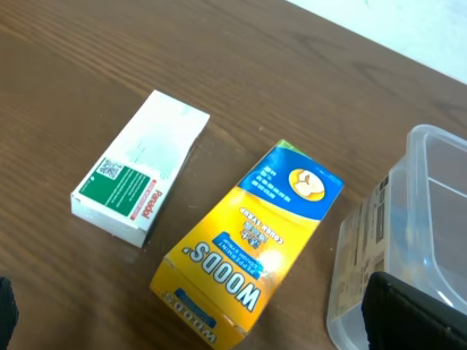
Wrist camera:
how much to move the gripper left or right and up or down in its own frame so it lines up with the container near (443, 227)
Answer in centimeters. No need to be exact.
right: 17 and down: 7
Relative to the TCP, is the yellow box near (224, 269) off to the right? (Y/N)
Y
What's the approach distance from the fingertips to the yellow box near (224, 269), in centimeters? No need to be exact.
8
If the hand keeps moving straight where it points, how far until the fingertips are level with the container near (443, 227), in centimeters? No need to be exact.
13
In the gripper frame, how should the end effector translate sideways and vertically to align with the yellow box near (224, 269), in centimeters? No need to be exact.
right: 2 and down: 7
